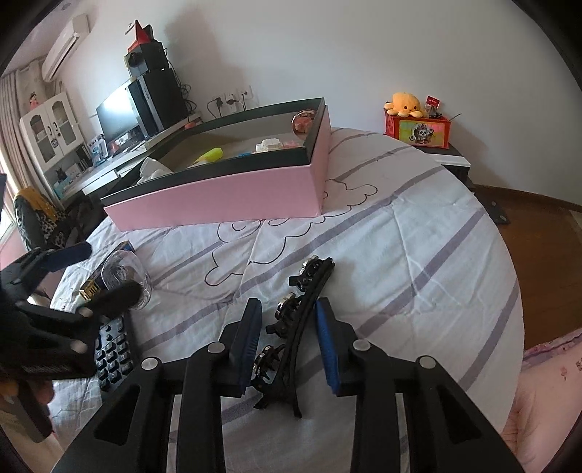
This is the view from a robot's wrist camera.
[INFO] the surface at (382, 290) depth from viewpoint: 116 millimeters
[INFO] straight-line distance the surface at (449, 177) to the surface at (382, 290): 161 millimeters
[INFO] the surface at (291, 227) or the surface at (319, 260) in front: the surface at (319, 260)
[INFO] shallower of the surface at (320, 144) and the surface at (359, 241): the surface at (359, 241)
